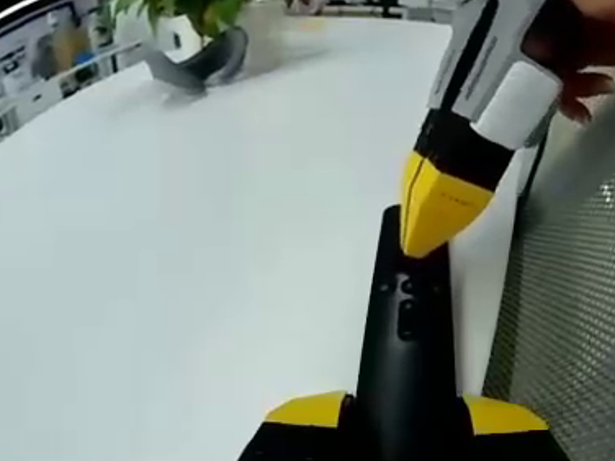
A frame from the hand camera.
Using depth, how far is the spot at (210, 447) from the spot at (457, 285)? Roughly is fine. Use a full sentence.
In the real scene, the spot at (210, 447) and the spot at (457, 285) are separated by 14 cm, point to point.
Distance of the spot at (602, 309) from the lens? Roughly is fine. Use a full sentence.
The camera sees the spot at (602, 309) at a depth of 10 cm.
Tell me by how much the spot at (457, 285) is farther from the camera than the spot at (390, 342). Roughly is fine. Use a full sentence.
From the viewpoint, the spot at (457, 285) is farther than the spot at (390, 342) by approximately 4 cm.
If I'm looking through this camera, how far away is the spot at (210, 447)? Roughly is fine. Use a full sentence.
Measured from the camera, the spot at (210, 447) is 12 cm away.
